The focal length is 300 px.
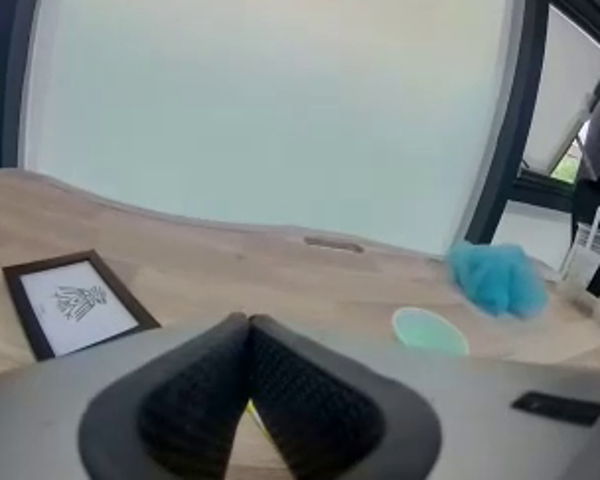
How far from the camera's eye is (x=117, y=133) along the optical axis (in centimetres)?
69.7

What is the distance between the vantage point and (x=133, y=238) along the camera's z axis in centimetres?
38.4

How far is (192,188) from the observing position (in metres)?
0.823

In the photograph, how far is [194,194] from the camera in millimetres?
833

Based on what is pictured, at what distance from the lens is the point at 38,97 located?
58.7cm

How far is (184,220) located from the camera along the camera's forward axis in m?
0.482

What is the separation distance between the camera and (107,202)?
1.455 feet

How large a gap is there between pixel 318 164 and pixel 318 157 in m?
0.024

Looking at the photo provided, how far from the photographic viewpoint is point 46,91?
58.6cm

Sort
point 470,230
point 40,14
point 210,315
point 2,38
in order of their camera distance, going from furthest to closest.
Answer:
point 470,230 → point 40,14 → point 2,38 → point 210,315

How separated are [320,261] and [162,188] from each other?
1.836 feet

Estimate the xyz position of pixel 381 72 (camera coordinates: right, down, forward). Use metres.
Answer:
(0.258, -0.477, 0.784)

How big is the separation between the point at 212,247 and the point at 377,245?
1.113 ft

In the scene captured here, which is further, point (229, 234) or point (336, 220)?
point (336, 220)

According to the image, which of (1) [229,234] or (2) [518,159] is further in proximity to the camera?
(2) [518,159]

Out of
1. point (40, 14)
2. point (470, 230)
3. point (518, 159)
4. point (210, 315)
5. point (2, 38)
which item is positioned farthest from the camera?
point (470, 230)

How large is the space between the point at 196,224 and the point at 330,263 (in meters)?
0.231

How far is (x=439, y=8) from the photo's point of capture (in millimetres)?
729

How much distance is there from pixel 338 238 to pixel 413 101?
55.8cm

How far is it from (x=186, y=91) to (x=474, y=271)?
77.6cm

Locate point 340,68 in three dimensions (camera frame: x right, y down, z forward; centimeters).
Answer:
(13.0, -47.5, 75.4)

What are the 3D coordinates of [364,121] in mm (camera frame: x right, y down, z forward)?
(200, -343, 842)
